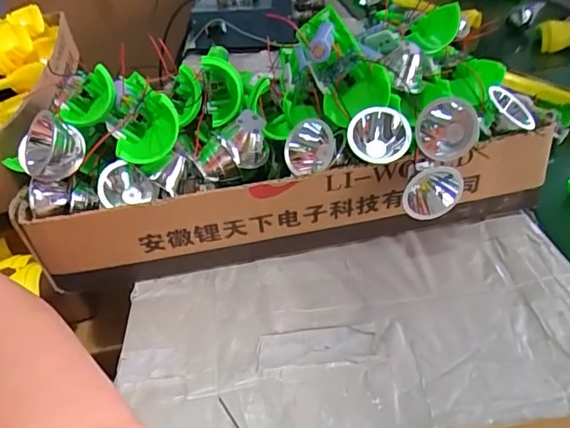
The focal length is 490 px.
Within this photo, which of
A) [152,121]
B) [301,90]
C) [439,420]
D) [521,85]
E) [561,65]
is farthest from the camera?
[561,65]

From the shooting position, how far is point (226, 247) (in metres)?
0.390

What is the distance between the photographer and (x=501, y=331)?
32.8cm

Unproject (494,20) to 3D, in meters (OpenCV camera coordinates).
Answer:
(0.527, -0.486, 1.229)

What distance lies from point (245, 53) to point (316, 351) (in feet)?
2.177

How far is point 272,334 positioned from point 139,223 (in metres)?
0.124

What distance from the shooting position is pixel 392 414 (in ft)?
0.940

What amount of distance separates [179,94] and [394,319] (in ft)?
0.846

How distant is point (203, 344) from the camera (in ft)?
1.109

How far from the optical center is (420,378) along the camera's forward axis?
30.4cm

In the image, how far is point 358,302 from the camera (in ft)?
1.188

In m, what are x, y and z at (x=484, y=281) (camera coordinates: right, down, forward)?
(0.150, 0.051, 0.367)

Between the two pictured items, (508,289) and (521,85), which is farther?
(521,85)

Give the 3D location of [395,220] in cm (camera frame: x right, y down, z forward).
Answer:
(9.2, 0.6, 40.5)

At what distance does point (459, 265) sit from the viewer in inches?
15.00

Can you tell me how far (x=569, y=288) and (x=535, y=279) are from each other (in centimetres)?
2.3

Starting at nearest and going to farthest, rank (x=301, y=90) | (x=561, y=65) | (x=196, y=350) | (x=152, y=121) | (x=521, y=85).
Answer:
(x=196, y=350) → (x=152, y=121) → (x=301, y=90) → (x=521, y=85) → (x=561, y=65)

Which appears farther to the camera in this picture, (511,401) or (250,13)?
(250,13)

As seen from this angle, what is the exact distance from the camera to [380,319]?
13.51 inches

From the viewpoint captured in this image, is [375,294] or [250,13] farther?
[250,13]

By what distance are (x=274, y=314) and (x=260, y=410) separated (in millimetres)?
77

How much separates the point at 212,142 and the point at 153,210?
67mm

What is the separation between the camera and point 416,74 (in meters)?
0.382
